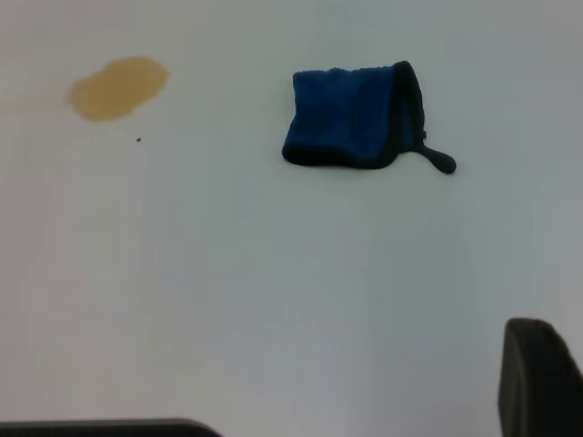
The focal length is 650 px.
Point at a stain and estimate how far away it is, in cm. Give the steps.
Pixel: (104, 96)
Edges: (77, 113), (160, 64)
Size in the image = sqrt((160 - 77)**2 + (113 - 64)**2) = 96 px
Actual size ~ 9.0 cm
Distance = focal length * actual size / size in the image = 650 * 9.0 / 96 = 60.9 cm
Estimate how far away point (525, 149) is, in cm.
57.0
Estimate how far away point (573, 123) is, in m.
0.585
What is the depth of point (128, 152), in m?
0.578
